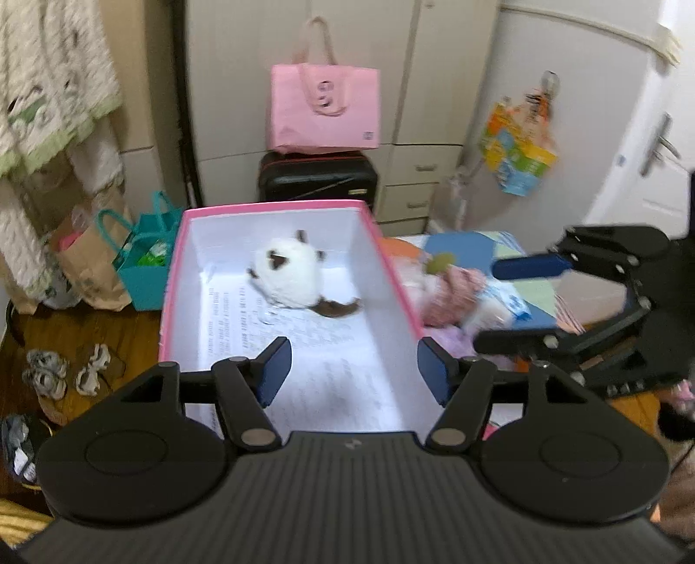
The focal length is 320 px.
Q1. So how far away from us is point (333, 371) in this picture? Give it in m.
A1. Maybe 0.33 m.

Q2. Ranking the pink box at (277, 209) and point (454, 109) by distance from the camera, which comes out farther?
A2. Point (454, 109).

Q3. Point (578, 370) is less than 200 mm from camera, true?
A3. yes

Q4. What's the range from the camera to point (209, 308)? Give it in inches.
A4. 14 in or so.

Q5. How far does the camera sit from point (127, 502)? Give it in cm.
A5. Looks like 3 cm.

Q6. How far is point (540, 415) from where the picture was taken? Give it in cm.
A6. The depth is 6 cm.

